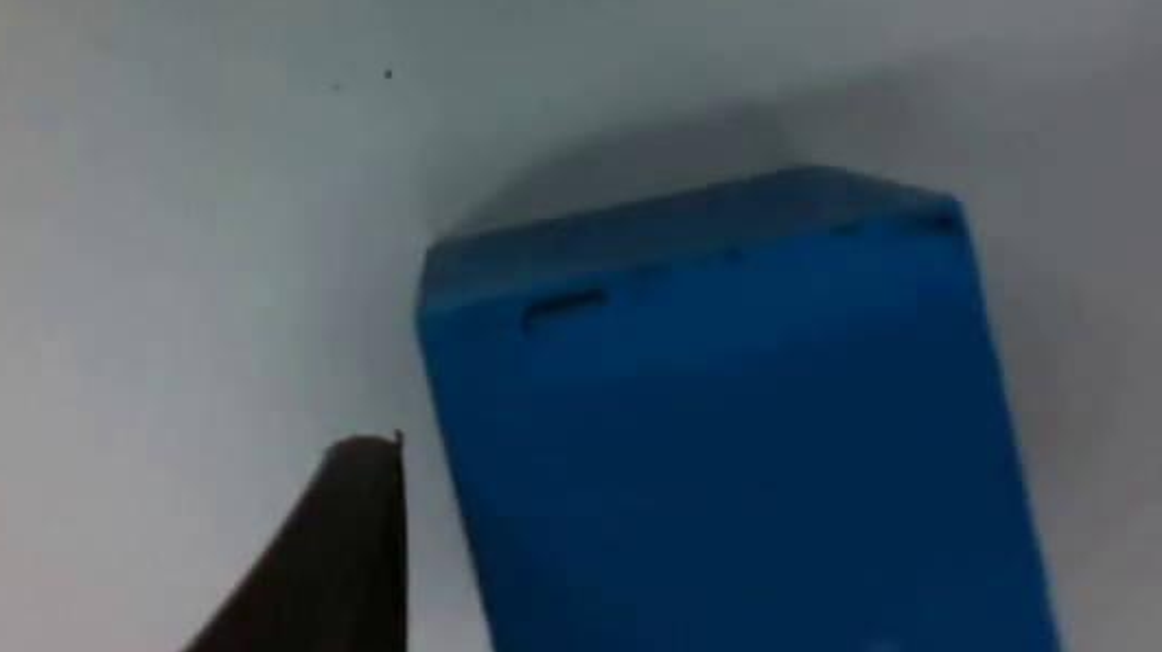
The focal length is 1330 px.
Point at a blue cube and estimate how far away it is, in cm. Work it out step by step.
Location: (736, 427)
Edge pixels: (458, 504), (1004, 396)
Size in the image = √((1004 − 458)² + (504 − 396)²) = 557 px
Physical size ≈ 4.9 cm
Depth = focal length × physical size / size in the image = 1330 × 4.9 / 557 = 11.7 cm
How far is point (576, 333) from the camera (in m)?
0.118
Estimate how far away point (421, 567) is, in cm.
16.7
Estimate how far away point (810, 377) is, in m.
0.119
